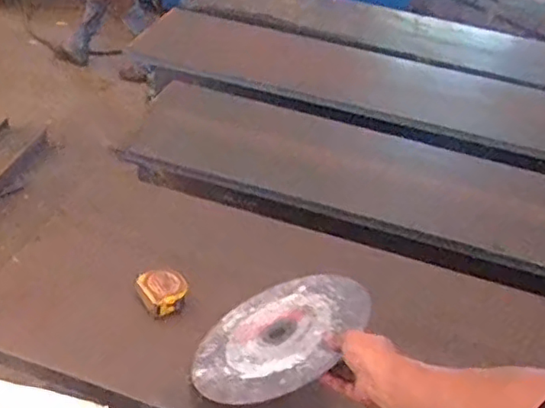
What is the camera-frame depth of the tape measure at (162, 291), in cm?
96.1
